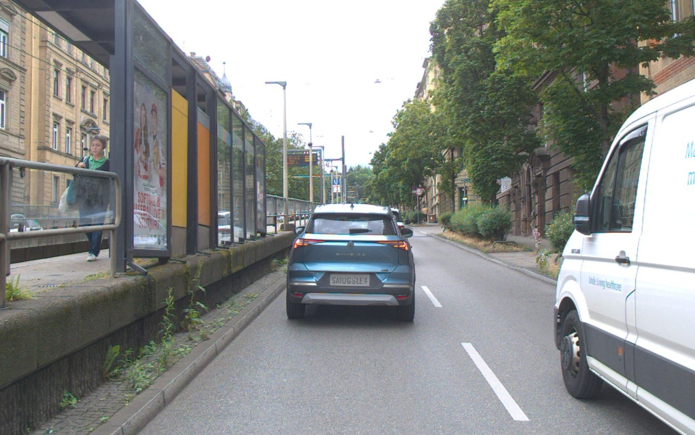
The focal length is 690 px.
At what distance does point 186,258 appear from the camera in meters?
8.37

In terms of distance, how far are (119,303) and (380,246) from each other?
3.79m

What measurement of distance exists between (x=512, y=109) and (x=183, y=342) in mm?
20106

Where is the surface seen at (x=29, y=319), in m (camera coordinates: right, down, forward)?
(-1.85, 0.56, 4.02)

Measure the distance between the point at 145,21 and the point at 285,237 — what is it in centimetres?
942

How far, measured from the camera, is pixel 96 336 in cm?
498

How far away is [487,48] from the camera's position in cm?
2545

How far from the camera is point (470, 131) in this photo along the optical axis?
26.2 metres

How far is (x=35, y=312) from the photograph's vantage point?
4.15m

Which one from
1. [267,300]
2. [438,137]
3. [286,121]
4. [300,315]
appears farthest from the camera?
[438,137]

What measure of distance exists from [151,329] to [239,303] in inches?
134

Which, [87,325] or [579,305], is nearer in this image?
[87,325]

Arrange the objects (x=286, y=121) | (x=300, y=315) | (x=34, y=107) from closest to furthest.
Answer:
(x=300, y=315)
(x=286, y=121)
(x=34, y=107)

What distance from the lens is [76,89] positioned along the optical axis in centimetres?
4992

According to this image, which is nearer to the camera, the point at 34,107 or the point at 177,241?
the point at 177,241

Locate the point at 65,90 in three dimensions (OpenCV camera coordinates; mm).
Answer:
(-19696, -8480, 48074)

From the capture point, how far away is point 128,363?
229 inches

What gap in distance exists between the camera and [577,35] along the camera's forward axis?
44.7ft

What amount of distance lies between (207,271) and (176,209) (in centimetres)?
85

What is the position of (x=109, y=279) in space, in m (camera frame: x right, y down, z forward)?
(-2.06, 0.51, 5.99)

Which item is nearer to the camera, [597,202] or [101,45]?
[597,202]

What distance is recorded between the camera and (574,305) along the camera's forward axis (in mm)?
6223

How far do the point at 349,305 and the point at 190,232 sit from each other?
7.36 ft
